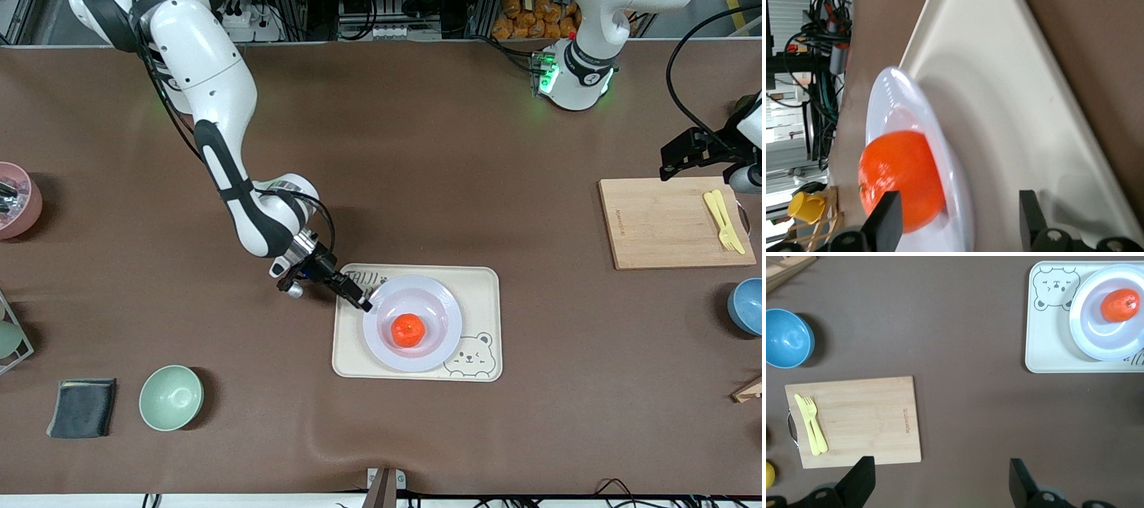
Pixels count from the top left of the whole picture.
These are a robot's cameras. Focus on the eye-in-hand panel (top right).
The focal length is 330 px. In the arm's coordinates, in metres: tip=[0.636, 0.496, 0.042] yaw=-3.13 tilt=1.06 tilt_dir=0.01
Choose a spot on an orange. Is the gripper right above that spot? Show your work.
Orange: at (899, 177)
Spot straight below the gripper: (1015, 188)
Error right in the picture: about -0.067 m
Error up in the picture: about -0.007 m (measured parallel to the ground, though from here the point appears above the landing spot)
Picture right, in the arm's axes = (cos(yaw), sin(yaw)) = (cos(-3.13), sin(-3.13)) = (-1.000, -0.012)
Picture up, in the arm's axes = (-sin(yaw), cos(yaw)) = (0.012, -1.000)
Move = error right * picture right + error up * picture up = -0.067 * (-1.000, -0.012) + (-0.007) * (0.012, -1.000) = (0.067, 0.008) m
Goal = tip + move = (0.636, 0.496) + (0.067, 0.008) = (0.703, 0.504) m
Distance to move = sqrt(0.067^2 + 0.008^2) = 0.067 m
Lined up (within 0.02 m)? 0.067 >= 0.02, so no
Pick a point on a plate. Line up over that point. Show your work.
Plate: at (904, 93)
Spot straight below the gripper: (1015, 188)
Error right in the picture: about -0.092 m
Error up in the picture: about 0.045 m
Picture right, in the arm's axes = (cos(yaw), sin(yaw)) = (cos(-3.13), sin(-3.13)) = (-1.000, -0.012)
Picture up, in the arm's axes = (-sin(yaw), cos(yaw)) = (0.012, -1.000)
Move = error right * picture right + error up * picture up = -0.092 * (-1.000, -0.012) + 0.045 * (0.012, -1.000) = (0.093, -0.044) m
Goal = tip + move = (0.636, 0.496) + (0.093, -0.044) = (0.729, 0.452) m
Distance to move = sqrt(0.093^2 + (-0.044)^2) = 0.103 m
Lined up already (within 0.02 m)? 0.103 >= 0.02, so no
